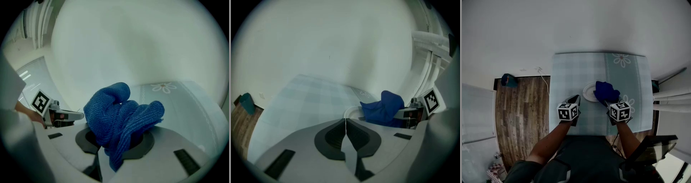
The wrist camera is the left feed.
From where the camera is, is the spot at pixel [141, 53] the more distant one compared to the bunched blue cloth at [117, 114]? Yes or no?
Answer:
yes
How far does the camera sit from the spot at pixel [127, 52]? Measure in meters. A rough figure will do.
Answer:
0.30 meters
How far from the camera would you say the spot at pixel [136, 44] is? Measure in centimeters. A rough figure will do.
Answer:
24 centimeters
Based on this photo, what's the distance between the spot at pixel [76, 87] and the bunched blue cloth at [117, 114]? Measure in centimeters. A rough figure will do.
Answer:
91 centimeters
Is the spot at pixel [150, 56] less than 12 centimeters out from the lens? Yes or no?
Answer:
no
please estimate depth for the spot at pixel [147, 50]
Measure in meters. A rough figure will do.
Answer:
0.24 meters
